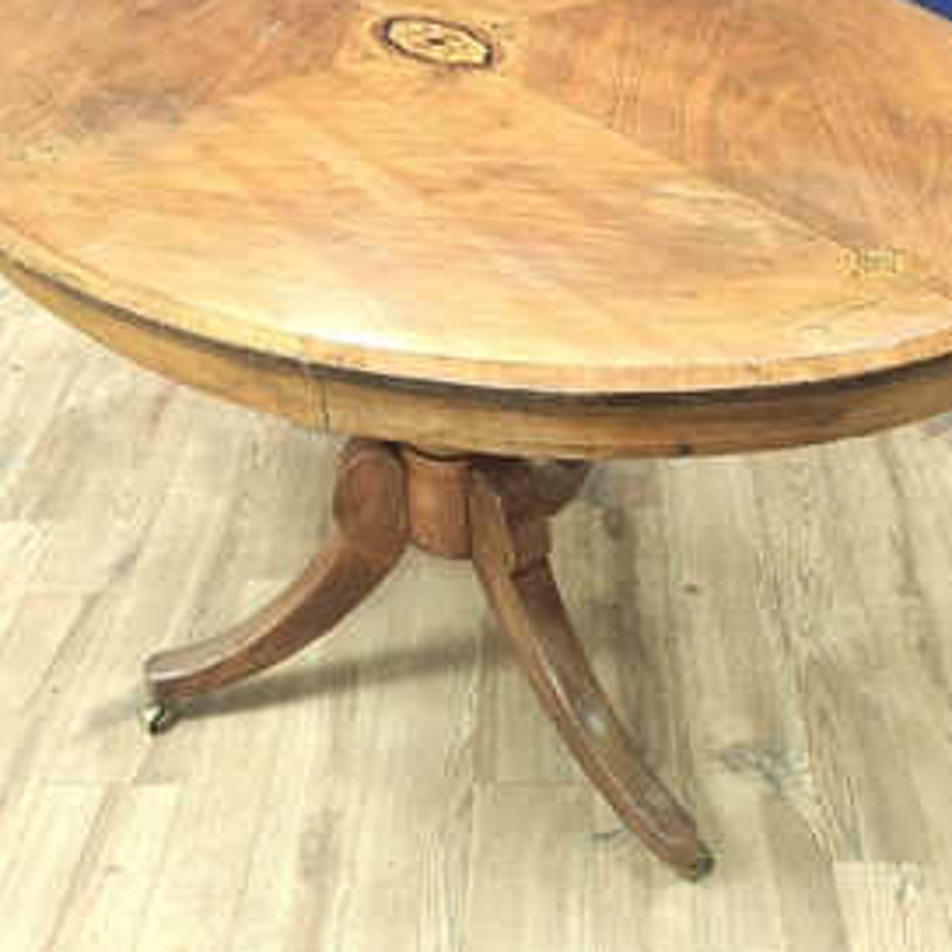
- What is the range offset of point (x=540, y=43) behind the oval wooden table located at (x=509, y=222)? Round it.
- My estimate is 0.3m.
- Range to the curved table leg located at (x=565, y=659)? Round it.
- I'd estimate 2.4m.
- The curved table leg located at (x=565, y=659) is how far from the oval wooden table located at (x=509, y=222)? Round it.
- Roughly 0.6m in a straight line.
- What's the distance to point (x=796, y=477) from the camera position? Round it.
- I'd say 2.8m.
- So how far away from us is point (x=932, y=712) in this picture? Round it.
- I'd estimate 2.5m.
